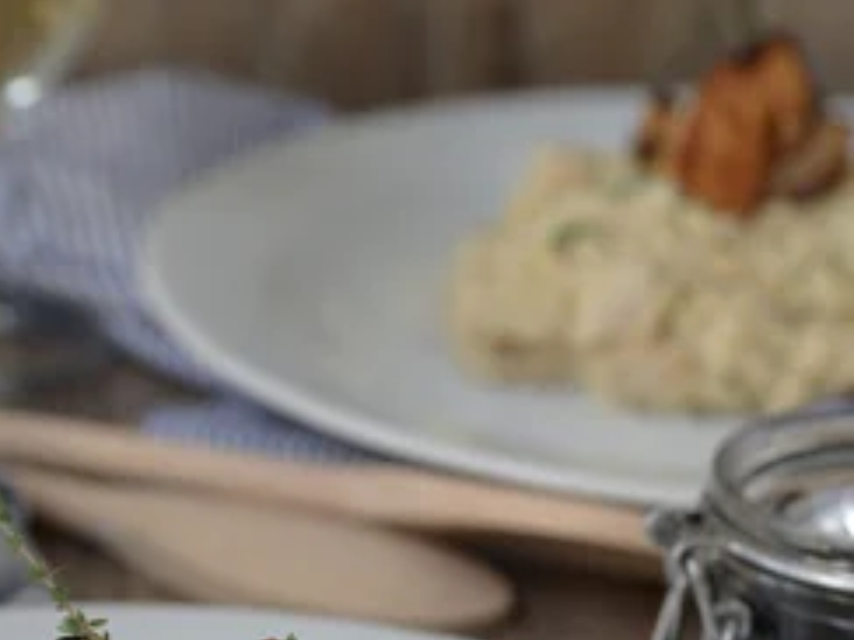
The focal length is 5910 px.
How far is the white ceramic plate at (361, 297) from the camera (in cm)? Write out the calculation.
Edges: (144, 238), (725, 426)
Physical size across the view ≈ 15.8 cm
Apparent size = √((725 - 144)² + (426 - 238)²) = 611 px
Distance = focal length × physical size / apparent size = 5910 × 15.8 / 611 = 152.8 cm
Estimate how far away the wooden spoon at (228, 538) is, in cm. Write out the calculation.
Edges: (31, 510), (510, 586)
Physical size across the view ≈ 11.5 cm
Apparent size = √((510 - 31)² + (586 - 510)²) = 485 px
Distance = focal length × physical size / apparent size = 5910 × 11.5 / 485 = 140.1 cm
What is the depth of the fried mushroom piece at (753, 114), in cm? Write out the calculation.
Edges: (637, 162), (813, 71)
Physical size across the view ≈ 5.0 cm
Apparent size = √((813 - 637)² + (162 - 71)²) = 198 px
Distance = focal length × physical size / apparent size = 5910 × 5.0 / 198 = 149.2 cm
